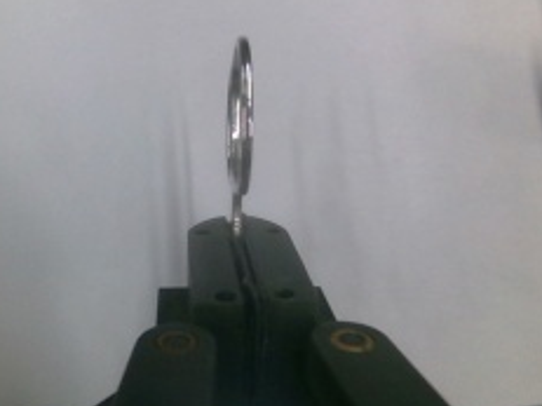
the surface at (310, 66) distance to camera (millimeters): 163
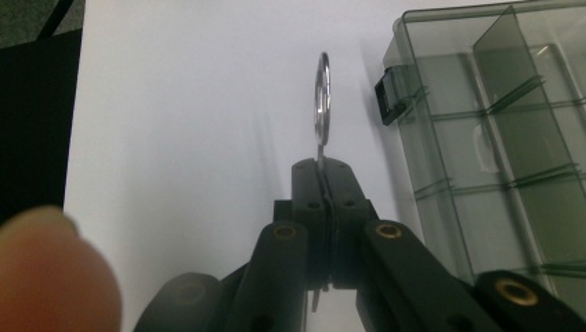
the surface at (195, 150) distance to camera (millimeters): 185
